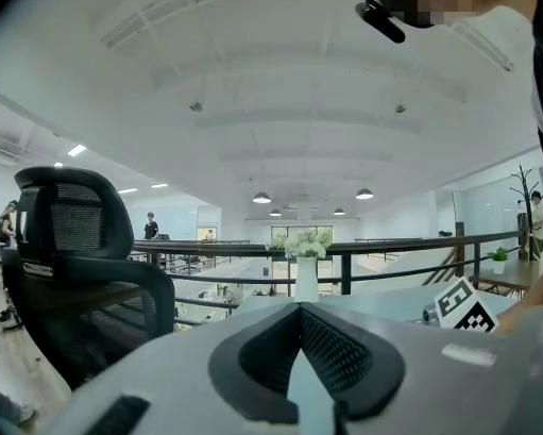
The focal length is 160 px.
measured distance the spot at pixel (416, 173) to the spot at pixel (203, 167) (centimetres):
613
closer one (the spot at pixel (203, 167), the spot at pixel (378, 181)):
spot at pixel (203, 167)
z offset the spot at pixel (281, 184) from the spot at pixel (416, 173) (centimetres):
270
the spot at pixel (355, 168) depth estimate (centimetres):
487
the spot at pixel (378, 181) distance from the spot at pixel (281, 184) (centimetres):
385
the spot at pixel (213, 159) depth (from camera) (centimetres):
459
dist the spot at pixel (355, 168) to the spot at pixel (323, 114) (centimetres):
255
